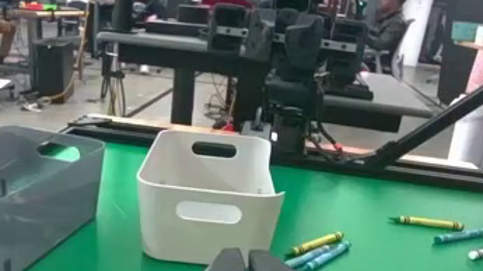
To get the yellow-brown crayon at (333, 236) more centred, should the arm rotate the camera a bit right? Yes
If you stood in front of the camera facing into its lens, which hand would be on the side of the yellow-brown crayon: left or right? Left
